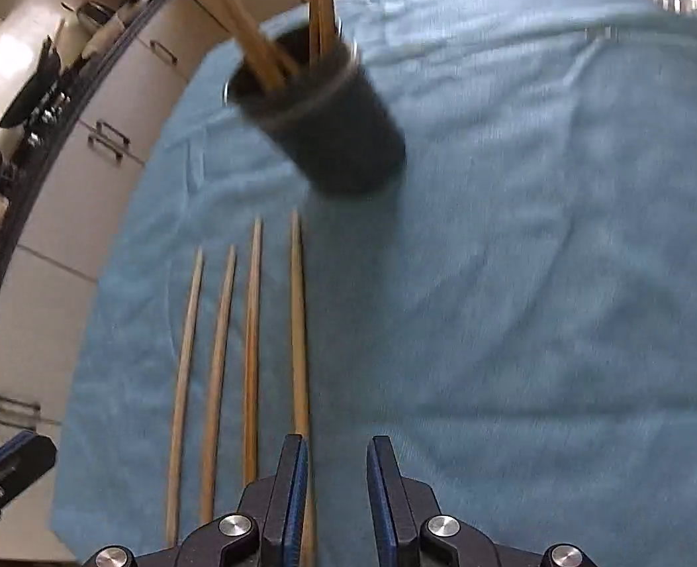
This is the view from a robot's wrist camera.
Q: How far off is the surface at 647,158 from whoever took this picture? Roughly is fine. Reply in plain English.
A: About 19 cm from the camera.
Q: Say the depth of the surface at 395,178. Roughly is fine. Reply in plain English.
A: That's 26 cm.
Q: The surface at 51,422 is how far from the camera? Roughly is fine. Reply in plain English.
A: Looks like 78 cm.
Q: How far does the camera sit from the surface at 553,281? Roughly is fine. Reply in plain English.
A: About 19 cm.
Q: In the actual world, the surface at 194,440 is how far from the surface at 92,44? Roughly is fine. Reply in plain English.
A: Roughly 160 cm in a straight line.
